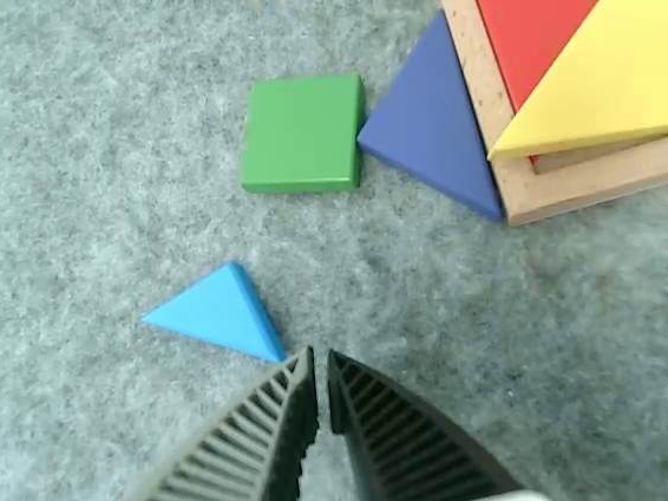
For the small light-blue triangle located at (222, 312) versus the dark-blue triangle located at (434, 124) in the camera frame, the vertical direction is down.
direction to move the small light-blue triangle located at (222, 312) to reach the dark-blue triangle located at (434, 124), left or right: right
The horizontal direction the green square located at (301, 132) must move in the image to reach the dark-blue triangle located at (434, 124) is right.
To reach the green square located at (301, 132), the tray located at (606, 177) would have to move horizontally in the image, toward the left.
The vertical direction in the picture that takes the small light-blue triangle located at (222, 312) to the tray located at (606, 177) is up.
